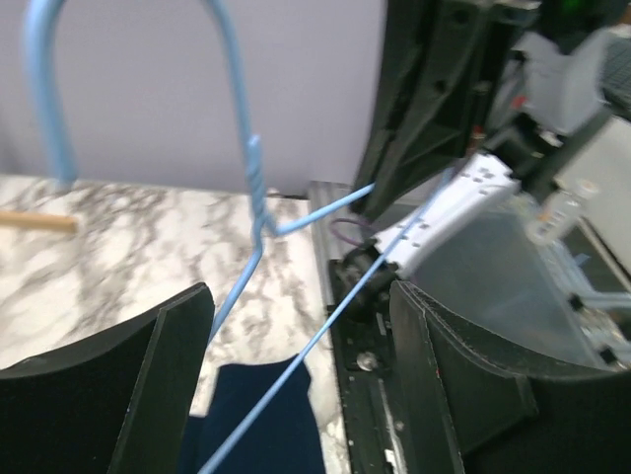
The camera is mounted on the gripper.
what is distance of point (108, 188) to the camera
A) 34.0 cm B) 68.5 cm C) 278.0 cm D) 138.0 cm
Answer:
B) 68.5 cm
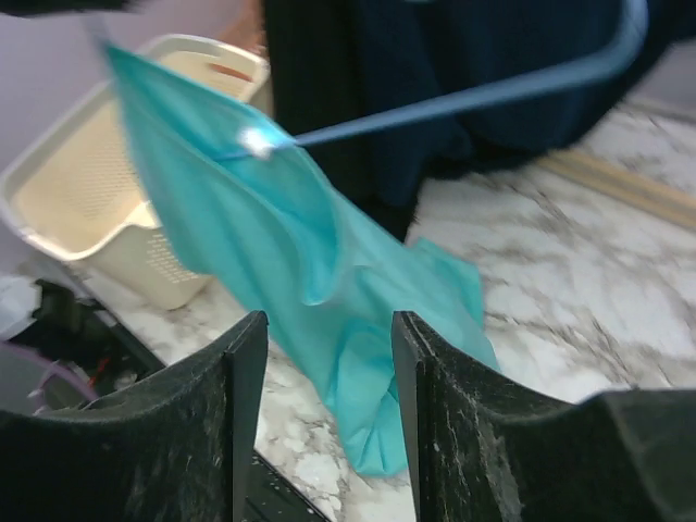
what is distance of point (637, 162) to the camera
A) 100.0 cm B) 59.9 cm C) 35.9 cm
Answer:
B) 59.9 cm
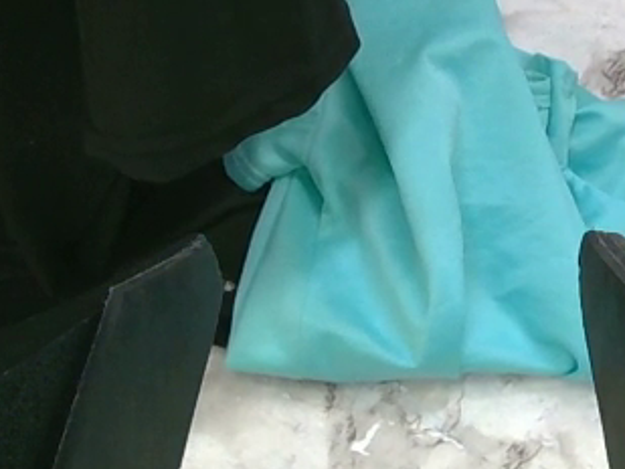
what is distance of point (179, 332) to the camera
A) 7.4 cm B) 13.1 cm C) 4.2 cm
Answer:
B) 13.1 cm
